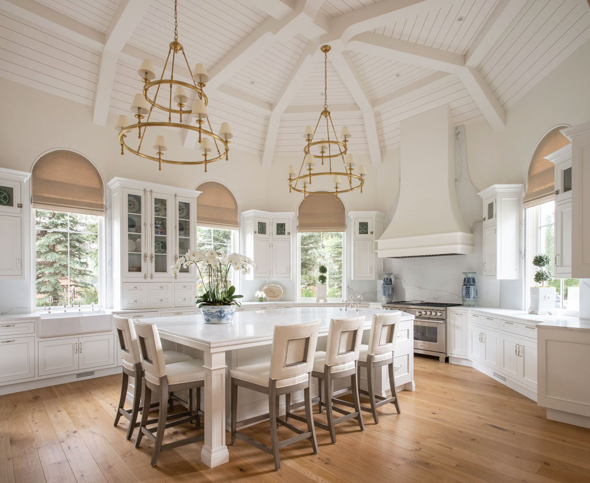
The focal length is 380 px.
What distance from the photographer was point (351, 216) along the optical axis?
7.07 metres

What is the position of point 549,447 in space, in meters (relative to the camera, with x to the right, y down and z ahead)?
(1.96, 1.59, 2.95)

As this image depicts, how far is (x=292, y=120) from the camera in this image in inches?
277

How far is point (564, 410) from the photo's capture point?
134 inches

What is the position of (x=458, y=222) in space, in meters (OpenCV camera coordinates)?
(2.47, -0.29, 5.78)

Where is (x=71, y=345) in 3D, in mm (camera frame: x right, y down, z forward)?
(-2745, 1271, 4703)

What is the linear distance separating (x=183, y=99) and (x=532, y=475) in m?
3.67

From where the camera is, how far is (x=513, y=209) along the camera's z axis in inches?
205

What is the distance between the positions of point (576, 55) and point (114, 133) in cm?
599

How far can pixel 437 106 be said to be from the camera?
6.20 meters

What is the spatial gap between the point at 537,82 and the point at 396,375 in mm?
4037

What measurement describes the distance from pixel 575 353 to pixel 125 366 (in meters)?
3.91

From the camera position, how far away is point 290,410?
143 inches

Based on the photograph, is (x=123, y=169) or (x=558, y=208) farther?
(x=123, y=169)

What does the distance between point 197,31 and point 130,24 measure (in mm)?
866

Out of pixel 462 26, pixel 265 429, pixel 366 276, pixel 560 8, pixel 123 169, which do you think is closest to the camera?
pixel 265 429

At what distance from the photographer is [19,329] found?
4332 millimetres

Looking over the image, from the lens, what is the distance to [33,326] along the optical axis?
443 cm

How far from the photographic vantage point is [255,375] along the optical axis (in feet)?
9.36

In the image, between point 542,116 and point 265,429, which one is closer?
point 265,429

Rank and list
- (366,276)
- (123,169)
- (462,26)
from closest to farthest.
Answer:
(462,26)
(123,169)
(366,276)

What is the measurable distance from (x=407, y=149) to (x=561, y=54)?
2556 millimetres

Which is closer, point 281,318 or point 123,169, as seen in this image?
point 281,318
